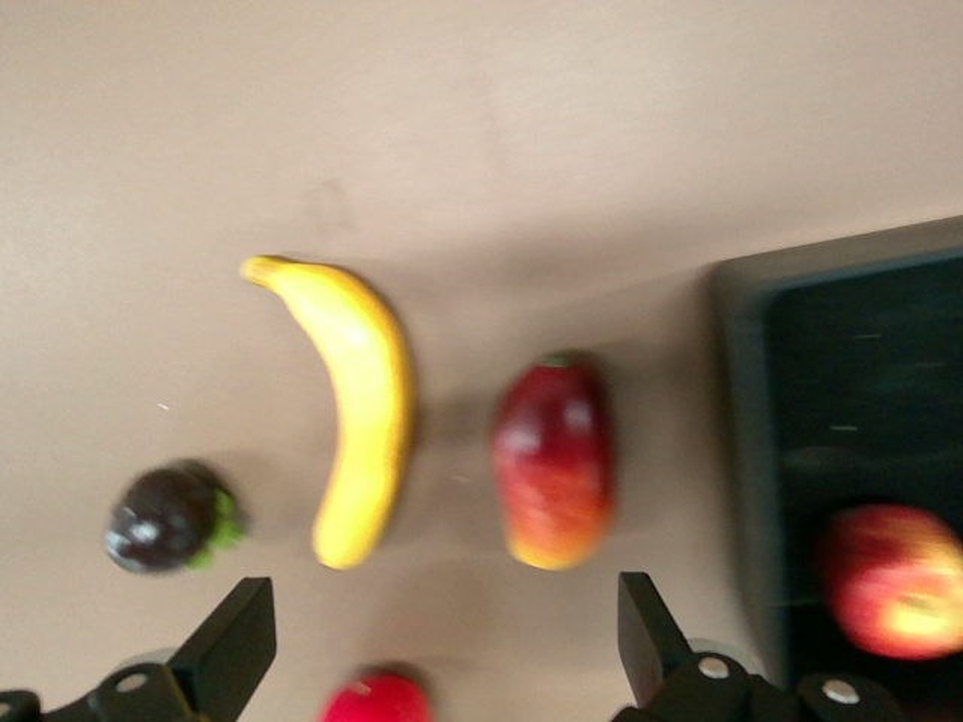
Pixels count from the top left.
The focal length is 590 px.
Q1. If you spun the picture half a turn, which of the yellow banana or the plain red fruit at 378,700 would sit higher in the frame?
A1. the plain red fruit

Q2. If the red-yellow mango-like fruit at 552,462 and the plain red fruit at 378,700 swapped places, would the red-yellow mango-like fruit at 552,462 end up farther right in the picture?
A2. no

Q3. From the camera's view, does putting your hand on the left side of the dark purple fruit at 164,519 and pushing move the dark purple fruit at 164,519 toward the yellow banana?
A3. yes

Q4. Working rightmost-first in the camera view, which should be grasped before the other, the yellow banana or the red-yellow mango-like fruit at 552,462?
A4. the red-yellow mango-like fruit

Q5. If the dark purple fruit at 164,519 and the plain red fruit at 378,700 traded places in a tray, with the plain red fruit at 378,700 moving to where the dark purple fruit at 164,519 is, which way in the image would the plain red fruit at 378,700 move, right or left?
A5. left

